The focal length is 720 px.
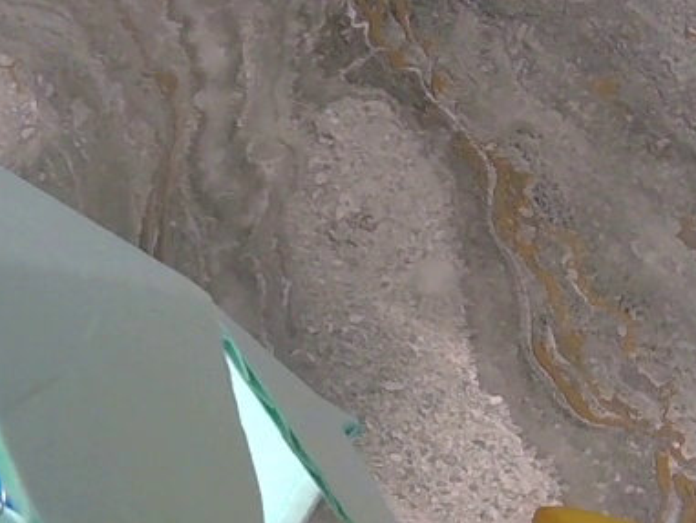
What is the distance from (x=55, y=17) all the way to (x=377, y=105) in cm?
12.7

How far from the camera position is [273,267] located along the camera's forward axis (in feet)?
0.73

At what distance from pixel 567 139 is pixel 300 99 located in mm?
84

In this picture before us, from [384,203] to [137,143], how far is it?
88mm

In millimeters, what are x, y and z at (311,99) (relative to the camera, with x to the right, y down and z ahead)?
(-12, -52, 231)

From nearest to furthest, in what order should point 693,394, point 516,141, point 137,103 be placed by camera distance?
point 693,394 → point 516,141 → point 137,103

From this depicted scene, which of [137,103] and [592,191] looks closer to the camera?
[592,191]

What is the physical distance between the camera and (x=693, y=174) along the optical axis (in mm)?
204

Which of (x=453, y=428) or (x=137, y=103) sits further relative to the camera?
(x=137, y=103)

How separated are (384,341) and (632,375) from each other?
7.0 centimetres

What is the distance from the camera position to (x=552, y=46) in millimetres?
219

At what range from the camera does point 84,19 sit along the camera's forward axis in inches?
10.04

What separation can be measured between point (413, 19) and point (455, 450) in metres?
0.13

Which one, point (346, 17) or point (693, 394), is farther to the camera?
point (346, 17)

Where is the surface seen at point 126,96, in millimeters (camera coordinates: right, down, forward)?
(-77, -57, 246)

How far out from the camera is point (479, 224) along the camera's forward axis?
0.701 feet

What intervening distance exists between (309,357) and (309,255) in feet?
0.10

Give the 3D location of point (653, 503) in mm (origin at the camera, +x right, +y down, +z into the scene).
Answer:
(81, 65, 191)

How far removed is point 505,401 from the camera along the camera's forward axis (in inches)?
8.00

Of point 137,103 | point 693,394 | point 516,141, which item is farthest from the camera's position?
point 137,103

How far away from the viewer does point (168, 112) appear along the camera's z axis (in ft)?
0.79

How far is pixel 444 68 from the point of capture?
22.4cm

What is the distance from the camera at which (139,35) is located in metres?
0.25
